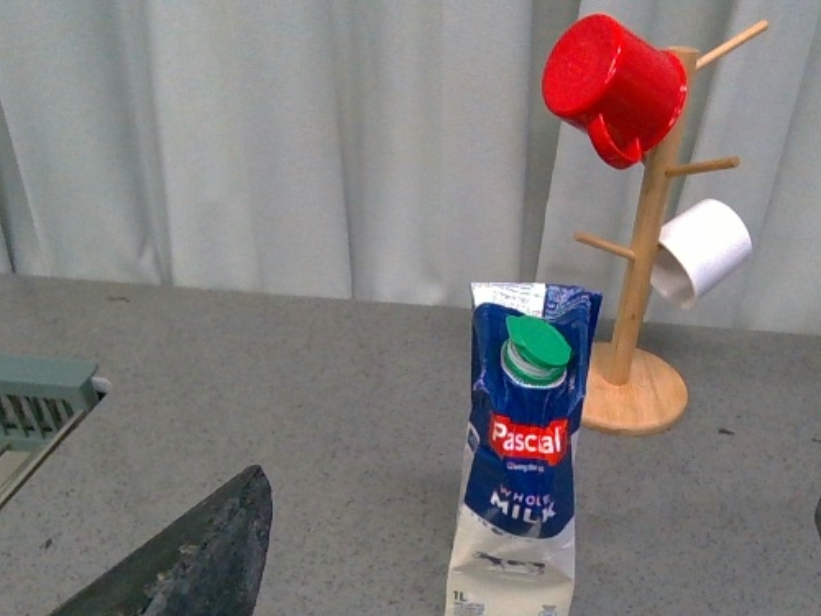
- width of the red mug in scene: 91 millimetres
